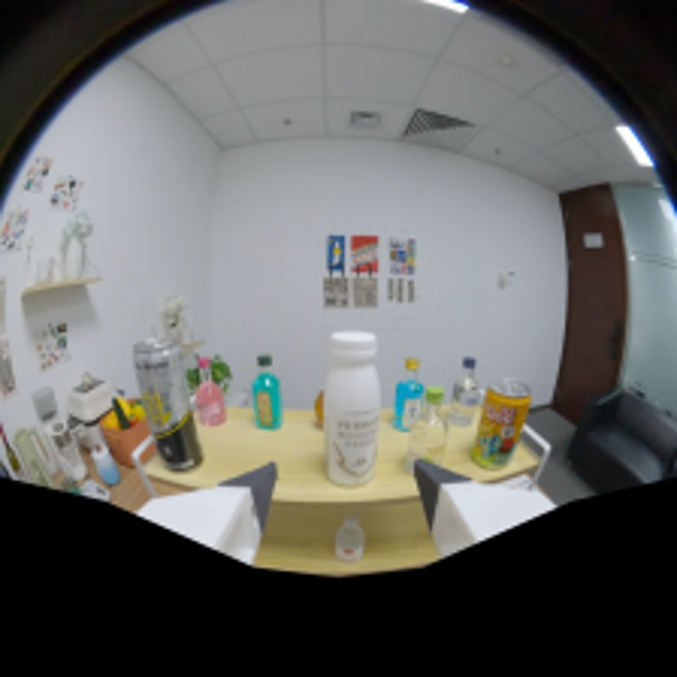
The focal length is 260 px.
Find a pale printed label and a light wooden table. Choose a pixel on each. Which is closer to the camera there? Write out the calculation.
Pale printed label: at (355, 442), depth ≈ 22.2 cm
Light wooden table: at (288, 460), depth ≈ 27.4 cm
Comparison: 22.2 < 27.4
Closer to the camera: pale printed label
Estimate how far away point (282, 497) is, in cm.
21.6
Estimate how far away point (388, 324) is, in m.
2.074
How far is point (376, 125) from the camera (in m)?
1.517
